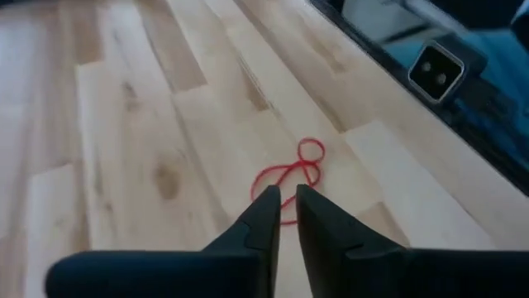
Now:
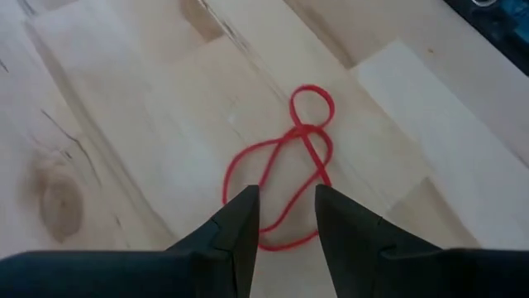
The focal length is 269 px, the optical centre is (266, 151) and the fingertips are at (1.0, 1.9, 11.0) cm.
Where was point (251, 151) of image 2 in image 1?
[272, 170]
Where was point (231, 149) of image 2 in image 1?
[261, 168]
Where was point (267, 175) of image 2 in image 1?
[278, 185]
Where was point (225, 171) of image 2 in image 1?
[255, 179]
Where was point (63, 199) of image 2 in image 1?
[171, 181]
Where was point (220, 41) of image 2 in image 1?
[266, 112]
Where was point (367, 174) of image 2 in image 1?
[340, 193]
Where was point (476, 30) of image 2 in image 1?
[438, 117]
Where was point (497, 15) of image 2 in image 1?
[451, 109]
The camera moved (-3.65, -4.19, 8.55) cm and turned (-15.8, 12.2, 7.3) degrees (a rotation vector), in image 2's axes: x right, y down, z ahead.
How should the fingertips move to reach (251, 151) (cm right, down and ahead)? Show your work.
In image 1: (272, 170)
Lens distortion: small
Corrected for the turn = (272, 170) rotated by (15.8, -12.2, -7.3) degrees = (211, 97)
Parallax in y = 97 - 151 = -54 px
Pixels from centre = 97 - 151 = -54 px
Depth = (focal length * move down - pixels from centre * move ahead) / parallax = (269 * (-4.19) - (-54) * 8.55) / (-54) = (-1127.11 - (-461.7)) / (-54) = -665.41 / (-54) = 12.3 cm
Right of the camera = (x - centre x) * depth / focal length = (251 - 266) * 12.3 / 269 = -0.7 cm
Down from the camera = (y - centre y) * depth / focal length = (151 - 151) * 12.3 / 269 = 0.0 cm
Offset = (right, down, depth) - fingertips = (-0.7, 0.0, 12.3) - (1.0, 1.9, 11.0) = (-1.7, -1.9, 1.3) cm
Between the fingers? no
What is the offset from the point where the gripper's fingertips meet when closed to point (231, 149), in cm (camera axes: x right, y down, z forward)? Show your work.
In image 1: (261, 168)
Lens distortion: small
Corrected for the turn = (261, 168) rotated by (15.8, -12.2, -7.3) degrees = (199, 97)
Parallax in y = 97 - 149 = -52 px
Pixels from centre = 97 - 151 = -54 px
Depth = (focal length * move down - pixels from centre * move ahead) / parallax = (269 * (-4.19) - (-54) * 8.55) / (-52) = (-1127.11 - (-461.7)) / (-52) = -665.41 / (-52) = 12.8 cm
Right of the camera = (x - centre x) * depth / focal length = (231 - 266) * 12.8 / 269 = -1.7 cm
Down from the camera = (y - centre y) * depth / focal length = (149 - 151) * 12.8 / 269 = -0.1 cm
Offset = (right, down, depth) - fingertips = (-1.7, -0.1, 12.8) - (1.0, 1.9, 11.0) = (-2.7, -2.0, 1.8) cm
Between the fingers? no
